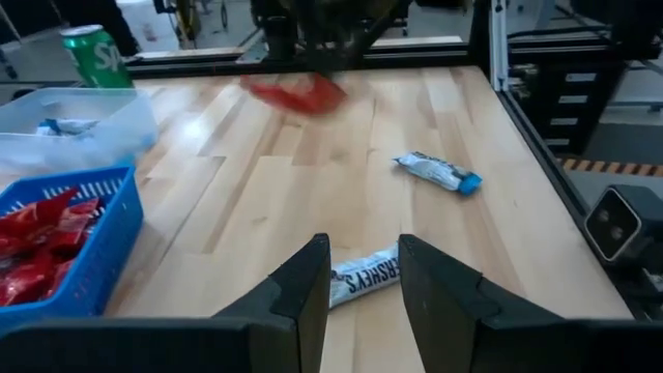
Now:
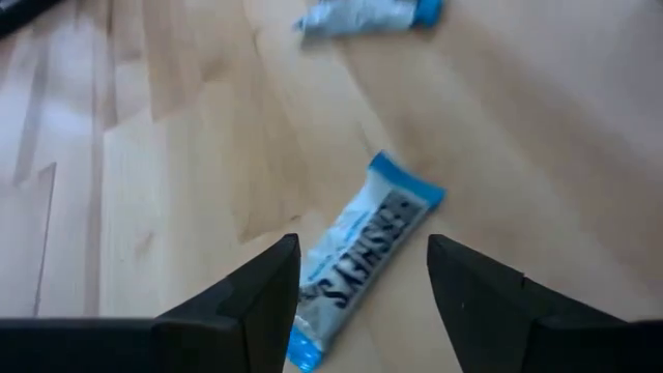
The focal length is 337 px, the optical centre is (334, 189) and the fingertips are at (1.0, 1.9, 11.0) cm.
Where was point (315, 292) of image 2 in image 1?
[342, 278]
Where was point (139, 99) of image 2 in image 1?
[288, 150]
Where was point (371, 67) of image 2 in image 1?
[423, 199]
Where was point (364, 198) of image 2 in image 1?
[386, 252]
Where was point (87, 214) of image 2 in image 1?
[233, 190]
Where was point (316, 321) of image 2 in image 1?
[335, 291]
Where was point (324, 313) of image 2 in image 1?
[341, 290]
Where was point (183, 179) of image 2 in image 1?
[295, 201]
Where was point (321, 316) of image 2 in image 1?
[339, 290]
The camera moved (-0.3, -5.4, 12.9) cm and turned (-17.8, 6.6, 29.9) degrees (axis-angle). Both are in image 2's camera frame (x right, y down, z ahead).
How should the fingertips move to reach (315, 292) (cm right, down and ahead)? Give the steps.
In image 1: (342, 278)
Lens distortion: small
Corrected for the turn = (342, 278) rotated by (17.8, -6.6, -29.9) degrees = (320, 170)
Parallax in y = 170 - 292 = -122 px
Pixels from centre = 170 - 189 = -19 px
Depth = (focal length * move down - pixels from centre * move ahead) / parallax = (337 * (-5.4) - (-19) * 12.9) / (-122) = (-1819.8 - (-245.1)) / (-122) = -1574.7 / (-122) = 12.9 cm
Right of the camera = (x - centre x) * depth / focal length = (315 - 334) * 12.9 / 337 = -0.7 cm
Down from the camera = (y - centre y) * depth / focal length = (292 - 189) * 12.9 / 337 = 3.9 cm
From the fingertips = (right, down, depth) - fingertips = (-0.7, 3.9, 12.9) - (1.0, 1.9, 11.0) = (-1.7, 2.0, 1.9) cm
Would the fingertips close on that exact spot? no
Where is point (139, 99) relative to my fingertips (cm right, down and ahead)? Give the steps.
In image 1: (288, 150)
Lens distortion: small
Corrected for the turn = (288, 150) rotated by (17.8, -6.6, -29.9) degrees = (201, 82)
Parallax in x = 201 - 139 = 62 px
Pixels from centre = 201 - 334 = -133 px
Depth = (focal length * move right - pixels from centre * move ahead) / parallax = (337 * (-0.3) - (-133) * 12.9) / 62 = (-101.1 - (-1715.7)) / 62 = 1614.6 / 62 = 26.0 cm
Right of the camera ≈ -15.2 cm
Down from the camera ≈ -7.0 cm
From the fingertips = (right, down, depth) - fingertips = (-15.2, -7.0, 26.0) - (1.0, 1.9, 11.0) = (-16.2, -8.9, 15.0) cm
Would the fingertips close on that exact spot? no
